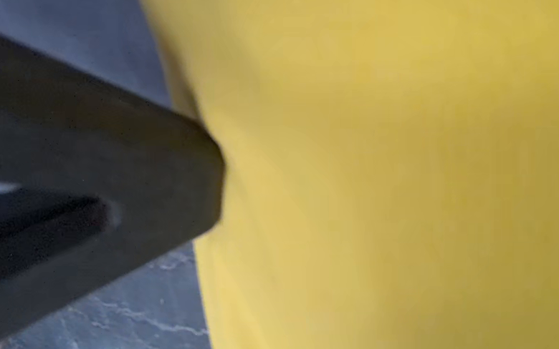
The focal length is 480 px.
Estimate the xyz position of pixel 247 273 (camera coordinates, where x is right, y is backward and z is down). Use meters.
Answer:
(-0.005, -0.092, 0.018)

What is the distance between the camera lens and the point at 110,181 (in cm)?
6.8

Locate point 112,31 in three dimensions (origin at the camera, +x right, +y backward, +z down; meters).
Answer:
(-0.031, -0.108, -0.025)

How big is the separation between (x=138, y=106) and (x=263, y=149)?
1.8cm

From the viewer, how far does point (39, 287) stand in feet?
0.24

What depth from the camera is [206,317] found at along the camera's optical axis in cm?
11.0

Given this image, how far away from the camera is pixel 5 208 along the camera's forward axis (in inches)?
3.17

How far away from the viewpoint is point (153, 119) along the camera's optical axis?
0.231ft

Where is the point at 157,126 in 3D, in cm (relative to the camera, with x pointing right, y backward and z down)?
(-1.5, -7.0, -0.5)

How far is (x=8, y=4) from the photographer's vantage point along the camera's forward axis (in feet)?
0.44

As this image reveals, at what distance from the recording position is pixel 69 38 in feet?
0.40

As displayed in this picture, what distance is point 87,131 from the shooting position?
0.06 meters

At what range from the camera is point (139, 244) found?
3.01 inches
